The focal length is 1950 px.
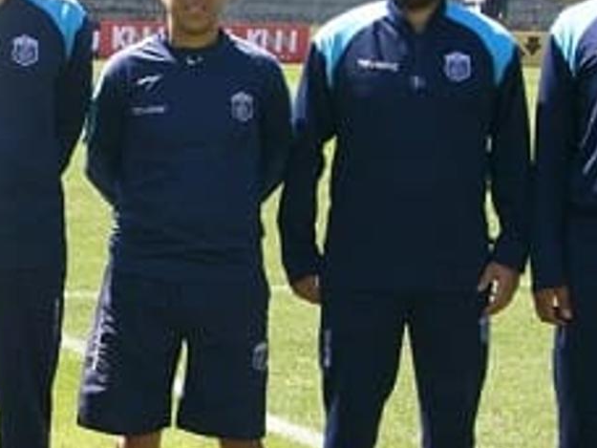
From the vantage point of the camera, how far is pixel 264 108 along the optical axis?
5.07 m

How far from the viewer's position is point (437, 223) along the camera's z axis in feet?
16.7

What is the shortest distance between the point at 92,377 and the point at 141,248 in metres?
0.38

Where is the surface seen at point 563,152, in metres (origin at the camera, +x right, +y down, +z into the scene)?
(0.67, -0.18, 5.10)

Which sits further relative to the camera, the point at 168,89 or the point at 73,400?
the point at 73,400

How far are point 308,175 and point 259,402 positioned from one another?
2.02 ft

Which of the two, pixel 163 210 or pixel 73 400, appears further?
pixel 73 400

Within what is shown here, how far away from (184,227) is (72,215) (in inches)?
327

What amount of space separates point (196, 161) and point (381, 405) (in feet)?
2.80

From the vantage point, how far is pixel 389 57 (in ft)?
16.7

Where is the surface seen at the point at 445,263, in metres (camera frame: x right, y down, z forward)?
(0.38, 0.10, 5.11)

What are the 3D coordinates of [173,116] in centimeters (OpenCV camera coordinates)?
(-32, -28, 499)

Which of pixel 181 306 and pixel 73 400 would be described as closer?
pixel 181 306

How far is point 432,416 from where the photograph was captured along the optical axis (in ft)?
17.1

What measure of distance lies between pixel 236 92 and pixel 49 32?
1.65ft

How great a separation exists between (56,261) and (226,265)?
445 mm

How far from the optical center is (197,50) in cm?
503

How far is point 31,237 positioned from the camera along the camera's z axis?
497 centimetres

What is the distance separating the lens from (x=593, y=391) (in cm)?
516

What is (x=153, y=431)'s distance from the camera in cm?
511

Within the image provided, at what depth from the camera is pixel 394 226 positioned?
5.10 metres
